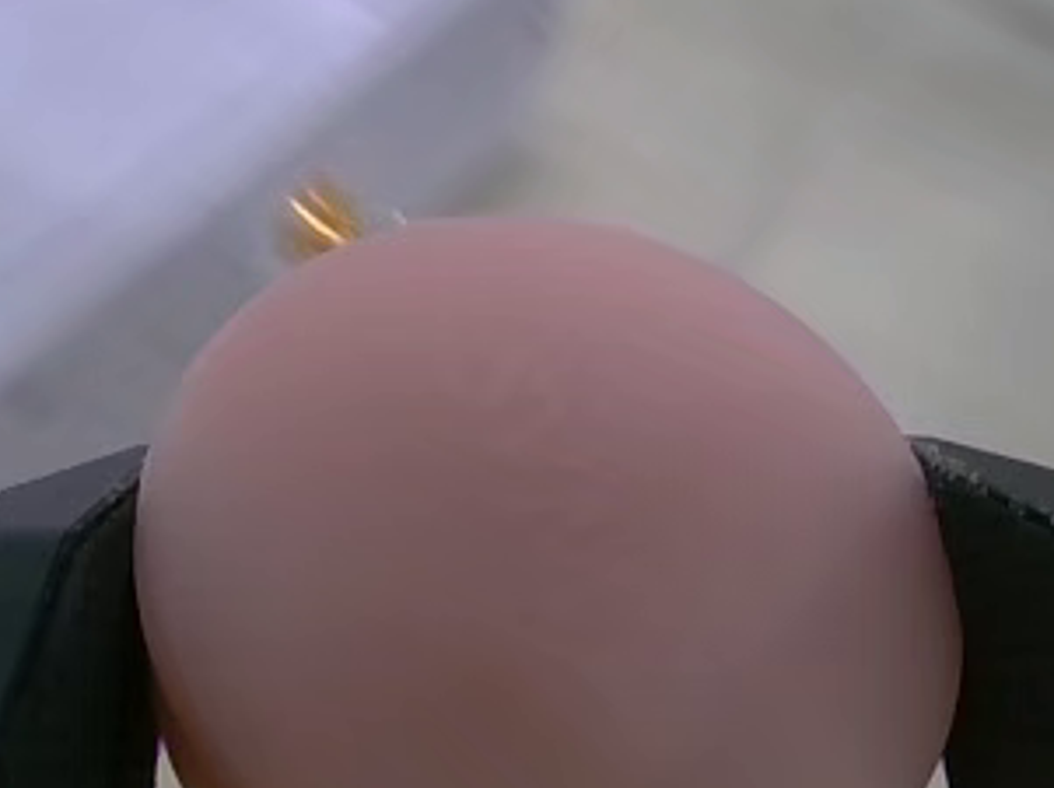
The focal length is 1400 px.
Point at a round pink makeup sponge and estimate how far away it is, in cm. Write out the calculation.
Position in the image: (548, 600)
Opposite edges: (156, 677), (939, 543)
Apparent span = √((939 − 156)² + (677 − 543)²) = 794 px
Actual span ≈ 5.1 cm
Distance = focal length × actual span / apparent span = 1400 × 5.1 / 794 = 9.0 cm
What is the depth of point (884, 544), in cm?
8.9
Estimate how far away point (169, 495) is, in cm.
8.8
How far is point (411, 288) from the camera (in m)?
0.09
